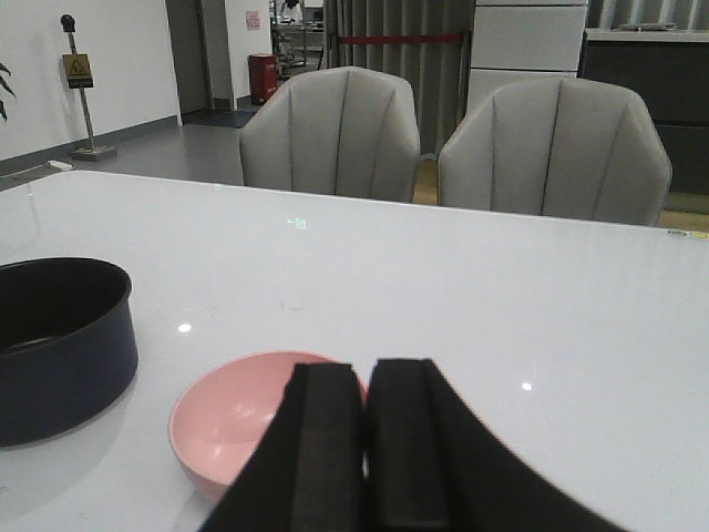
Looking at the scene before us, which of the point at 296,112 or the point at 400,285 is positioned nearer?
the point at 400,285

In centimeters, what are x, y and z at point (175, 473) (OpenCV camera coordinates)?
(-12.5, 15.7, 39.0)

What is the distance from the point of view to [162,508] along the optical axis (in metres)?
0.364

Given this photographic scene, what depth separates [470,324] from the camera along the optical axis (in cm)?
57.5

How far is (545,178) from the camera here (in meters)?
1.275

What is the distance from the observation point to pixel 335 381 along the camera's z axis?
0.102m

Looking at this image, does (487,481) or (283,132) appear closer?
(487,481)

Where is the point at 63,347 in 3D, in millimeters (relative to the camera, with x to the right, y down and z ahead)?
(-206, 68, 395)

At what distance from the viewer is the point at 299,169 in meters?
1.479

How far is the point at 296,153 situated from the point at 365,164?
0.195 metres

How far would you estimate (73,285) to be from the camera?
0.531m

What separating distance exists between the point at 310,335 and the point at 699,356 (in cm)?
37.4

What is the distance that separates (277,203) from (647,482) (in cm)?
69.1

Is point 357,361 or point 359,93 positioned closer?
point 357,361

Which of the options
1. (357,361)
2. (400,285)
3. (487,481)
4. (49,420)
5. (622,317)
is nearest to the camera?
(487,481)

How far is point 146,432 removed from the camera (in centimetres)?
42.7

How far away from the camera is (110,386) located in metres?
0.443

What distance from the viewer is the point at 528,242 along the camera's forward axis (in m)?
0.776

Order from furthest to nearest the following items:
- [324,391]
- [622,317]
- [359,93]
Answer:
[359,93]
[622,317]
[324,391]

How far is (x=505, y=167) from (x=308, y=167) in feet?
1.699

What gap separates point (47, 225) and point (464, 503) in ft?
2.997

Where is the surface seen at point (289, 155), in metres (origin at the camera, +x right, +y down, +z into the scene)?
(-0.166, -0.262, 1.468)

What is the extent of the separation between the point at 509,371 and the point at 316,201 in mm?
532
